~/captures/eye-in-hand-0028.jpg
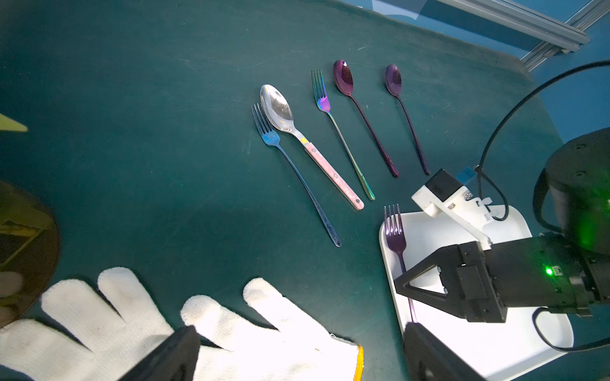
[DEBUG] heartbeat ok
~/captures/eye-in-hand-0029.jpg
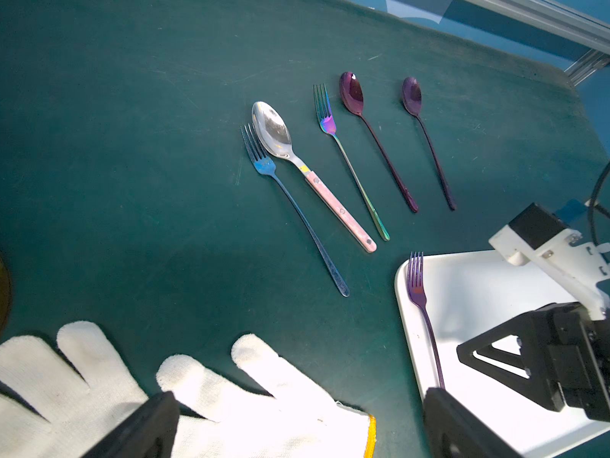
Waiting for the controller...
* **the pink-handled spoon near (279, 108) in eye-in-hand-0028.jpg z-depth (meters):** 0.295
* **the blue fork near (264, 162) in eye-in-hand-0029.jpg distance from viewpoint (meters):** 0.298
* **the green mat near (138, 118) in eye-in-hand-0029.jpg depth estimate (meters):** 0.277
